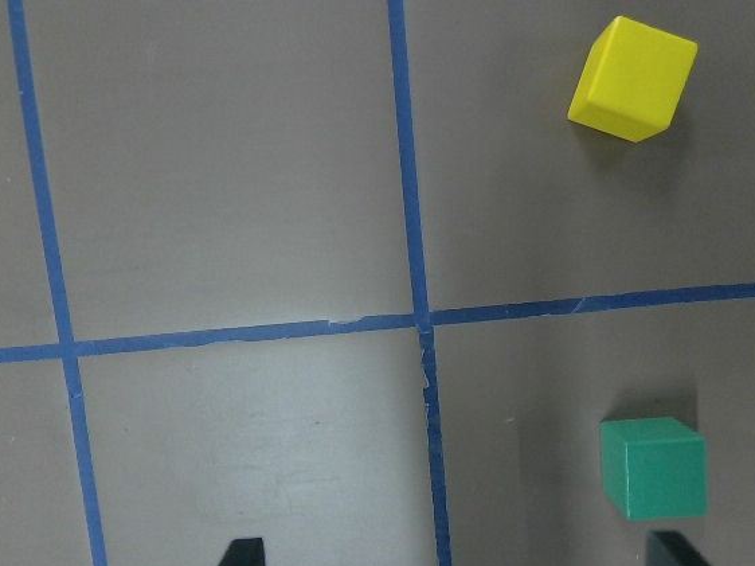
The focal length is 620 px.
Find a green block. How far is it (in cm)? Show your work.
Position in the image: (656, 467)
Opposite edges: (601, 470), (705, 467)
Size in pixels = sqrt((705 - 601)^2 + (470 - 467)^2) = 104 px
True size: about 6.5 cm
Depth = focal length * true size / size in pixels = 620 * 6.5 / 104 = 38.8 cm
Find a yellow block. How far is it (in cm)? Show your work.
Position in the image: (633, 79)
Opposite edges: (612, 136), (652, 26)
Size in pixels = sqrt((652 - 612)^2 + (136 - 26)^2) = 117 px
True size: about 6.4 cm
Depth = focal length * true size / size in pixels = 620 * 6.4 / 117 = 33.9 cm
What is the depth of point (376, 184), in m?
0.40
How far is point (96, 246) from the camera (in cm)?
40.8
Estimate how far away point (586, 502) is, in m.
0.43
